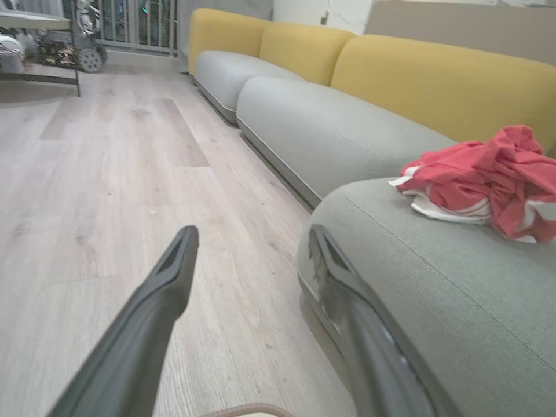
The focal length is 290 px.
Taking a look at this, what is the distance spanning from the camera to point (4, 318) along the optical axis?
54.5cm

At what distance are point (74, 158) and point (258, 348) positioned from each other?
1.10 meters

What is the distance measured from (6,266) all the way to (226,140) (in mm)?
1206

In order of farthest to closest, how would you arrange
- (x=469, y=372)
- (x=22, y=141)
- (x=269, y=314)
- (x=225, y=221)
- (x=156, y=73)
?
(x=156, y=73) > (x=22, y=141) > (x=225, y=221) > (x=269, y=314) > (x=469, y=372)

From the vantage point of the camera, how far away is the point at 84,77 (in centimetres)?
225.5

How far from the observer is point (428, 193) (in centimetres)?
50.4

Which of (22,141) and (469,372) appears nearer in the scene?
(469,372)

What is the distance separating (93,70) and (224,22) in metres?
1.31

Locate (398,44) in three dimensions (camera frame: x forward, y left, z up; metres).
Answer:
(1.443, -0.614, 0.841)

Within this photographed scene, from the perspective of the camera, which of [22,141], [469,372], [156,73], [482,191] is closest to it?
[469,372]

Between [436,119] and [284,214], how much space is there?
798 millimetres

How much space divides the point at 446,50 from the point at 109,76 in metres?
2.66

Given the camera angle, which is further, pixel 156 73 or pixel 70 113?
pixel 156 73

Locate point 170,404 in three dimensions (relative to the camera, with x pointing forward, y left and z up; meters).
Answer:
(0.500, 0.194, -0.354)

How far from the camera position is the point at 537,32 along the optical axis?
1.09m

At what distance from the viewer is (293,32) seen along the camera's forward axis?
87.12 inches

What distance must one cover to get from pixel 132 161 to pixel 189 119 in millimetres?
749

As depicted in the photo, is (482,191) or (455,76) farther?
(455,76)

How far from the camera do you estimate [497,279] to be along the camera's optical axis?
403mm

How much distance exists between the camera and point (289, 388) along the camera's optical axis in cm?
57.3

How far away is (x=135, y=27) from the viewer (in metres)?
3.09

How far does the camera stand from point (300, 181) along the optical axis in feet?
3.72

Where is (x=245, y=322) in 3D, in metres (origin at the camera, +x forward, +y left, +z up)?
(0.674, 0.078, -0.271)
